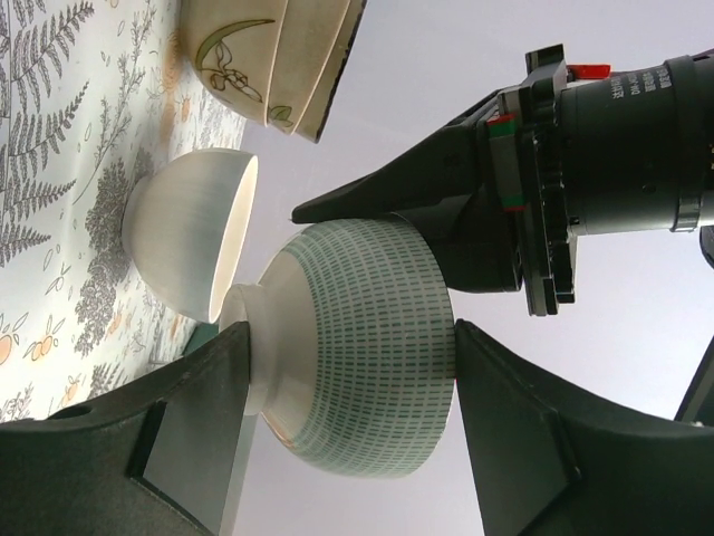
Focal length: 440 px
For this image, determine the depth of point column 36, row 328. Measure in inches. About 8 in
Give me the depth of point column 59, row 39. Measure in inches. About 6 in
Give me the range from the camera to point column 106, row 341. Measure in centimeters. About 29 cm
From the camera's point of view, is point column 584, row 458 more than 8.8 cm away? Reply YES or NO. NO
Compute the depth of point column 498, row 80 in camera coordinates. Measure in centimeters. About 68 cm
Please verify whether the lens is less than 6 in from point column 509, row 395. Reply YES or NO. YES
